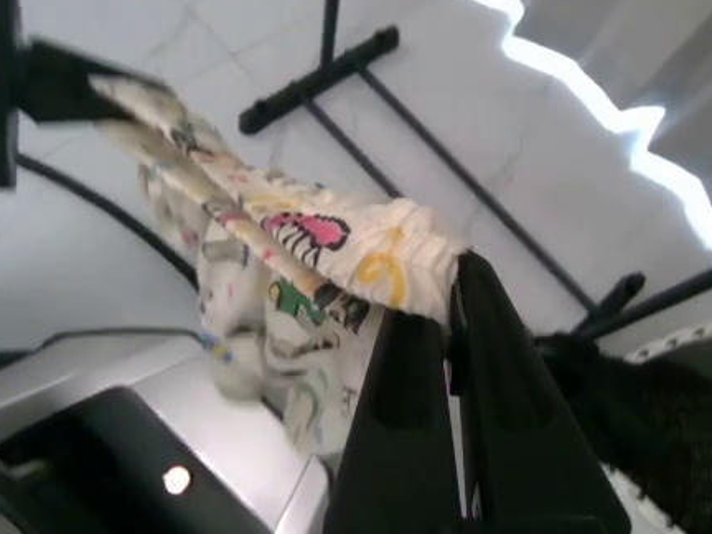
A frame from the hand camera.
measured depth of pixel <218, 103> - 41 in
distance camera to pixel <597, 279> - 40 in
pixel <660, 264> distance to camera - 41 in
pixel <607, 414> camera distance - 18 in
